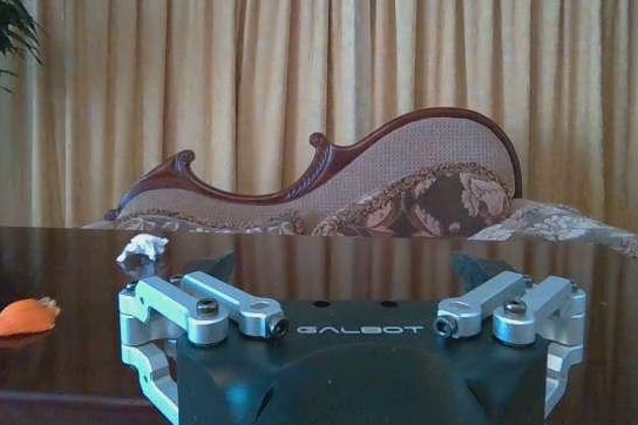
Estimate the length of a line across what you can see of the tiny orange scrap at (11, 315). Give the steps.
Physical size ≈ 2.6 cm
Edge pixels: (10, 303), (15, 335)
Size in pixels = √((15 − 10)² + (335 − 303)²) = 32 px
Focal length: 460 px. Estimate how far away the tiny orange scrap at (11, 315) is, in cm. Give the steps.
Distance = focal length × physical size / size in pixels = 460 × 2.6 / 32 = 37.4 cm
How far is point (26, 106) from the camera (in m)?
2.492
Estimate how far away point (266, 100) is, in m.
2.435
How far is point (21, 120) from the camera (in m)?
2.500
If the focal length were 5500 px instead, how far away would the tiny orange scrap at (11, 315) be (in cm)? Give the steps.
Distance = focal length × physical size / size in pixels = 5500 × 2.6 / 32 = 446.9 cm
